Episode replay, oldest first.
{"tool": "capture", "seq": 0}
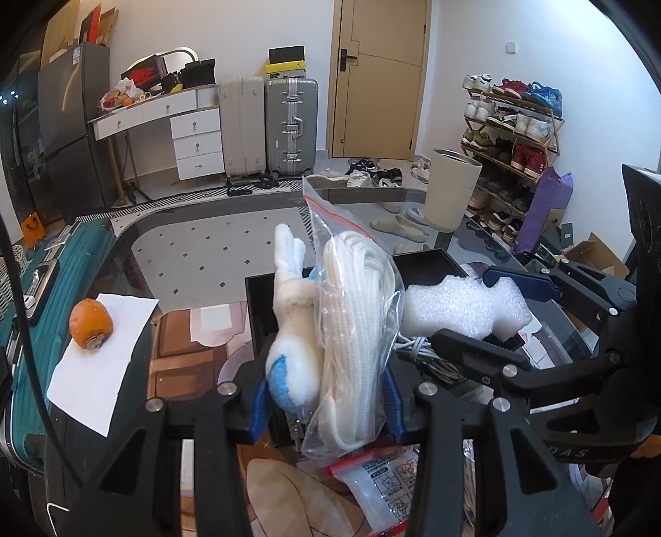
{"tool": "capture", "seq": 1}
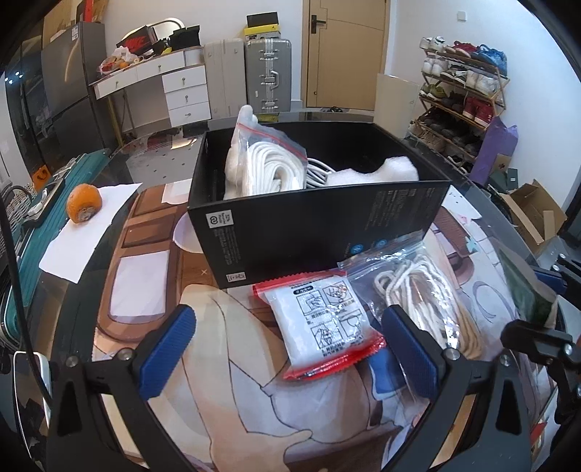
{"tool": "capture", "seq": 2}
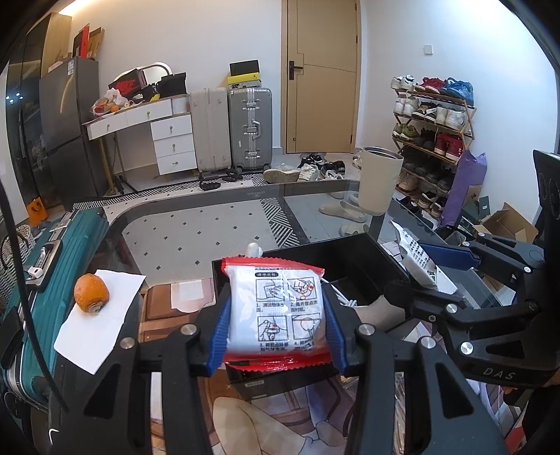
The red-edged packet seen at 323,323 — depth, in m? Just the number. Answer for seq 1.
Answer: 0.114
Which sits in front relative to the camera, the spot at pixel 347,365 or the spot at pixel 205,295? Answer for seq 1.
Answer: spot at pixel 347,365
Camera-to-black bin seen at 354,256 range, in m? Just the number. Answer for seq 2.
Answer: 0.249
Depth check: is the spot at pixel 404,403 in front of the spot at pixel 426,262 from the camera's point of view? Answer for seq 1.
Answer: Yes
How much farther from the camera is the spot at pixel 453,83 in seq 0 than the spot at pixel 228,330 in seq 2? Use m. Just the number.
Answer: 1.454
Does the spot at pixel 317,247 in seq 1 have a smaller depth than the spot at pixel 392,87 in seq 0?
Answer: Yes
